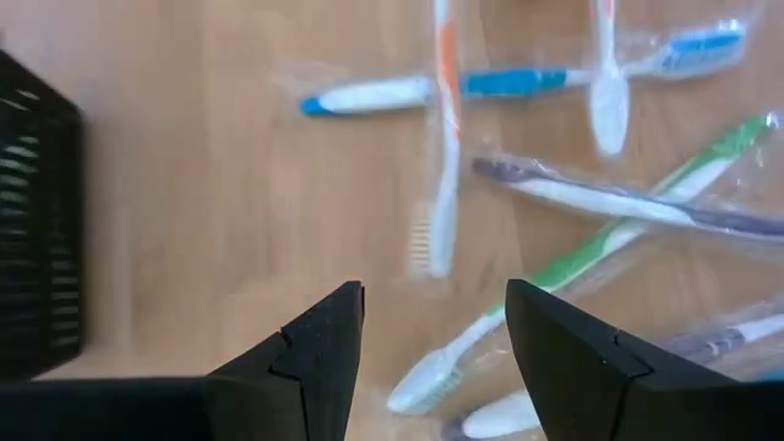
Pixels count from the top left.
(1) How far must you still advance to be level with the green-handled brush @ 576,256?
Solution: 0.048 m
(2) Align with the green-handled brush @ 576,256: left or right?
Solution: Right
